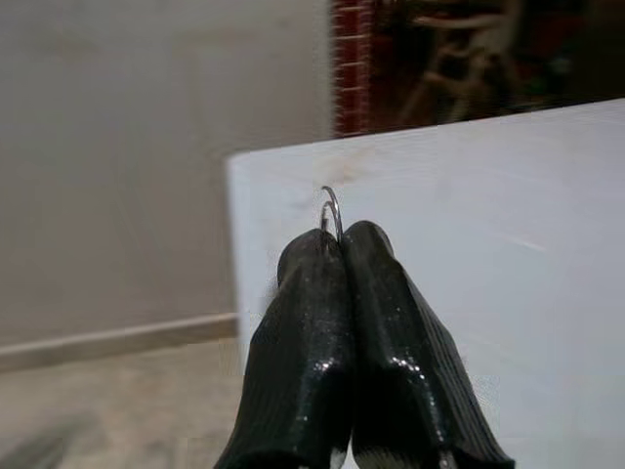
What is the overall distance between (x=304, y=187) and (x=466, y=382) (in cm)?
35.1

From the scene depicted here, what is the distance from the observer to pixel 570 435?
0.18 metres

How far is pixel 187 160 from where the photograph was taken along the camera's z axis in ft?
2.83

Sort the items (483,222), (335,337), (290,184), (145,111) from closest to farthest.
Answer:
(335,337)
(483,222)
(290,184)
(145,111)

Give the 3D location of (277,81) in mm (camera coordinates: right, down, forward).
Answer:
(-71, -320, 829)

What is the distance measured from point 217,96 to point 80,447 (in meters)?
0.86

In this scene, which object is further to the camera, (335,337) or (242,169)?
(242,169)

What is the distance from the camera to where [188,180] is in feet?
2.89

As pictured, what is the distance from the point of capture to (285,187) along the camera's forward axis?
16.05 inches

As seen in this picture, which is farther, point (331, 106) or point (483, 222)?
point (331, 106)

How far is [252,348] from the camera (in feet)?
0.21

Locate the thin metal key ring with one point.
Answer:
(332, 209)

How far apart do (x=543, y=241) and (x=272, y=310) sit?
29.5 centimetres

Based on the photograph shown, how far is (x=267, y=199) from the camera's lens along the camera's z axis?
1.270ft

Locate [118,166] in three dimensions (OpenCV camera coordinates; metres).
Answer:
(-0.427, -0.147, 0.869)

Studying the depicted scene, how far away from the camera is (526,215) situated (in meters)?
0.33

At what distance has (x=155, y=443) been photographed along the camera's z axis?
913mm

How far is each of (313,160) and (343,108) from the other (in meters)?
0.44
